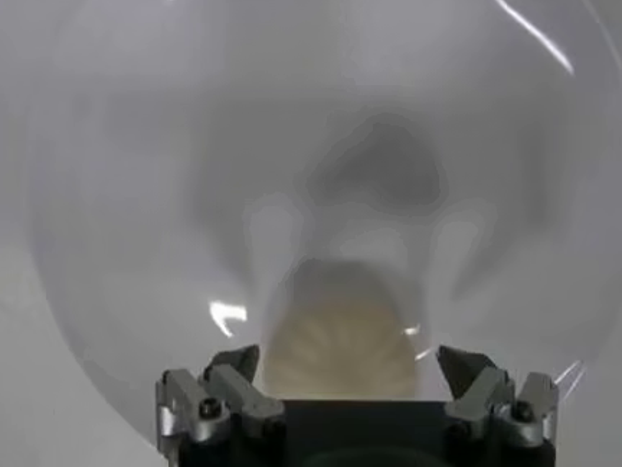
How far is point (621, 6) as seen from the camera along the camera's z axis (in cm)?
25.8

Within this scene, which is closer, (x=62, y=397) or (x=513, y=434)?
(x=513, y=434)

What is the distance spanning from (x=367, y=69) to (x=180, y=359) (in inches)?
7.39

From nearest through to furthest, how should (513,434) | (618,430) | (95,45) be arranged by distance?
1. (513,434)
2. (95,45)
3. (618,430)

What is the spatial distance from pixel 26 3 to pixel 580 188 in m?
0.317

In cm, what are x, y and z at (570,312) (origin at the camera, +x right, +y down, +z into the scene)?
(14.6, 4.4, 26.0)

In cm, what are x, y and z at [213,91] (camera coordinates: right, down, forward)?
(-5.1, -7.5, 25.7)

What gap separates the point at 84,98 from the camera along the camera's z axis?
0.245 m

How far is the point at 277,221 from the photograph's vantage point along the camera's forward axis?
0.862 ft

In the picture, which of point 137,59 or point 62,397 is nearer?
point 137,59

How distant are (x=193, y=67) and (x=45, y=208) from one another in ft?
0.342

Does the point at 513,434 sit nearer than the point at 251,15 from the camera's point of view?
Yes

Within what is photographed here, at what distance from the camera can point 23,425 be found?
271mm

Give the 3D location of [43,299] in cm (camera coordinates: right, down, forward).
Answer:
(-14.9, 3.7, 26.9)

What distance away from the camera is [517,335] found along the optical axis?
0.262 metres

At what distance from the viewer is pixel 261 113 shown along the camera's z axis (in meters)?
0.259

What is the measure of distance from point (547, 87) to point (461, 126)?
4.9 centimetres

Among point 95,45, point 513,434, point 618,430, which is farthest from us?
point 618,430

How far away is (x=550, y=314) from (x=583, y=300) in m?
0.020

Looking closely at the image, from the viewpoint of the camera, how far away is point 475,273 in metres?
0.262

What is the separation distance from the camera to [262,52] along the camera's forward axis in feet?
0.840

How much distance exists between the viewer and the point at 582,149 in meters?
0.252

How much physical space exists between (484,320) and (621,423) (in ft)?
0.339
